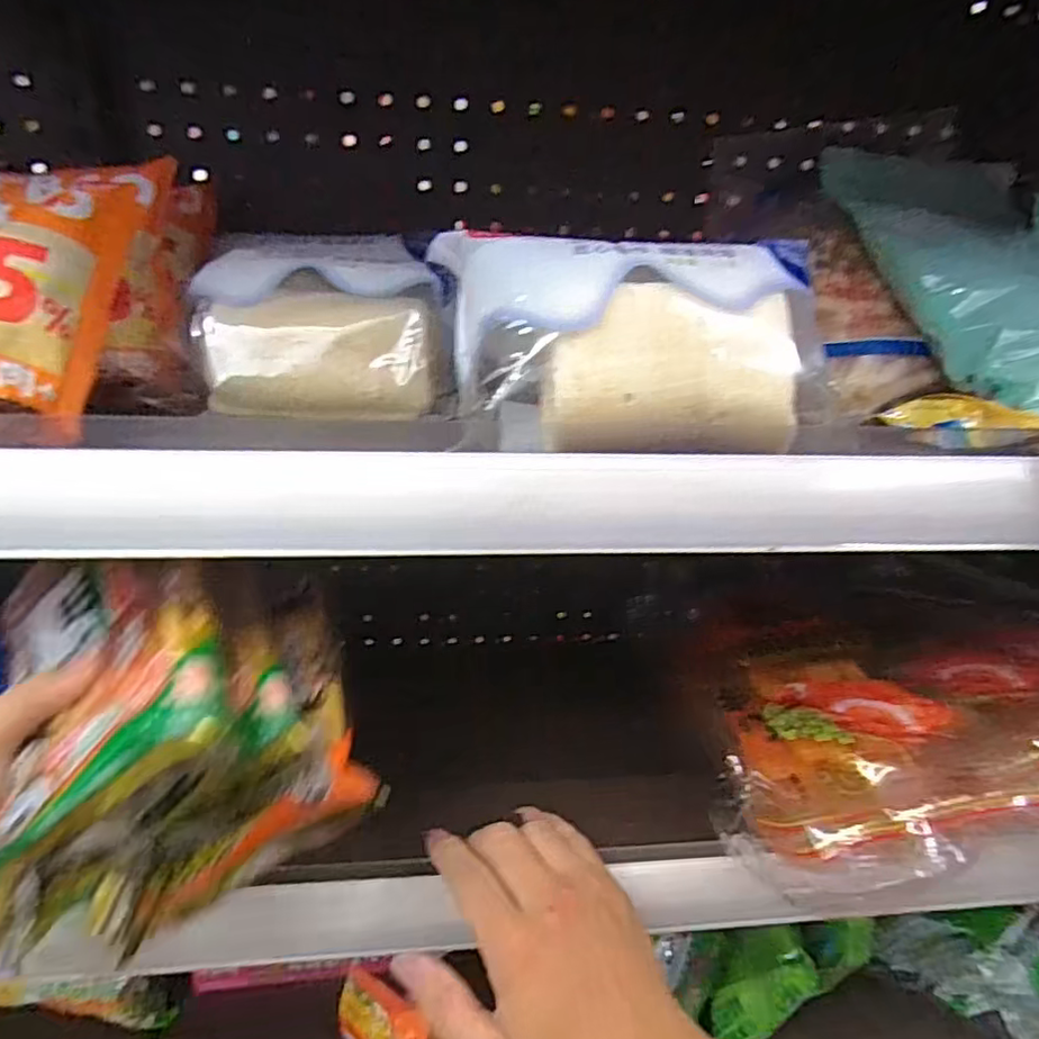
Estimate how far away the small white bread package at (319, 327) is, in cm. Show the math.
Edges: (190, 327), (449, 327)
Real size ≈ 13.9 cm
Size in pixels = 449 - 190 = 259 px
Focal length ≈ 680 px
Depth = focal length × real size / size in pixels = 680 × 13.9 / 259 = 36.5 cm
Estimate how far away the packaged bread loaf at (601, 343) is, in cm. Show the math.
Edges: (453, 342), (822, 355)
Real size ≈ 16.7 cm
Size in pixels = √((822 - 453)² + (355 - 342)²) = 369 px
Depth = focal length × real size / size in pixels = 680 × 16.7 / 369 = 30.8 cm
